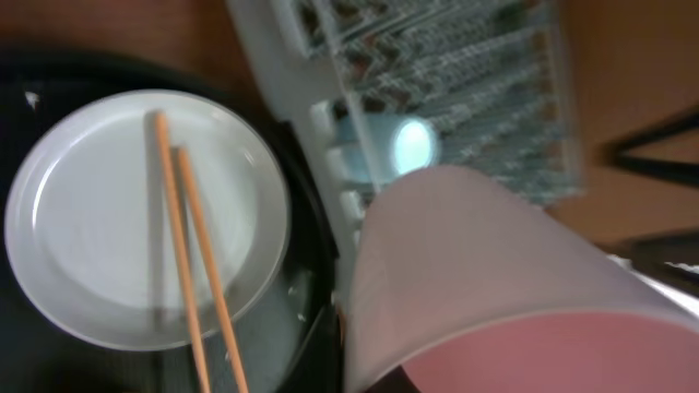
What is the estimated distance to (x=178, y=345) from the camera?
262 millimetres

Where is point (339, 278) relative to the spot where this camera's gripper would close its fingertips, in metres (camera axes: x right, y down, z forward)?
(-0.011, 0.051, 0.274)

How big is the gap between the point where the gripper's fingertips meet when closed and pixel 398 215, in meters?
0.034

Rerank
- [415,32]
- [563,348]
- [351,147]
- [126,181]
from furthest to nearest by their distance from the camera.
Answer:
1. [415,32]
2. [351,147]
3. [126,181]
4. [563,348]

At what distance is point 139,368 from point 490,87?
1.853ft

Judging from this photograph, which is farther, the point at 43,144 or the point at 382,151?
the point at 382,151

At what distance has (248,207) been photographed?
1.034 ft

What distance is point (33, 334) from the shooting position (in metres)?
0.223

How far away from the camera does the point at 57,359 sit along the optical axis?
23.0cm

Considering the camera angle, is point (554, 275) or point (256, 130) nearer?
point (554, 275)

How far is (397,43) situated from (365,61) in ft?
0.202

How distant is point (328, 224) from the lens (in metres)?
0.347

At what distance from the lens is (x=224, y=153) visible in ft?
0.977

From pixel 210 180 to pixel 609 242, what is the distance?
812mm

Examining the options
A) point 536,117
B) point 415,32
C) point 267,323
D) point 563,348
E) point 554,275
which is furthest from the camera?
point 536,117

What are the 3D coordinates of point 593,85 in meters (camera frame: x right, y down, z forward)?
(0.420, -0.193, 0.605)

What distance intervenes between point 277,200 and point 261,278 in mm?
72

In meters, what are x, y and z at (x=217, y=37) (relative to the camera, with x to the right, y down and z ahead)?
(-0.115, -0.139, 0.307)

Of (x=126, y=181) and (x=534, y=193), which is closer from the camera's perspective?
(x=126, y=181)

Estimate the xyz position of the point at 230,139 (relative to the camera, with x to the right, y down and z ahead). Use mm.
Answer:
(-100, -49, 297)

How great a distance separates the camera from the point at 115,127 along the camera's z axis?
24.6cm

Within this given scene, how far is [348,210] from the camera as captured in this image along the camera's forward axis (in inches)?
12.87

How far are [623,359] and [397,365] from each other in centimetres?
7.0

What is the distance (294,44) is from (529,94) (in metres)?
0.463

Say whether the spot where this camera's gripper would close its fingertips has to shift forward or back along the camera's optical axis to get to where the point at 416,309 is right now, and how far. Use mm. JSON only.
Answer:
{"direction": "back", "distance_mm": 28}

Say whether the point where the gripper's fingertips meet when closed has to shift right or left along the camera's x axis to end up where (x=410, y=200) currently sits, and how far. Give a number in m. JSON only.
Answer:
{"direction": "right", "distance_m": 0.020}

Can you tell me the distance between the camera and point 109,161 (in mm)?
246
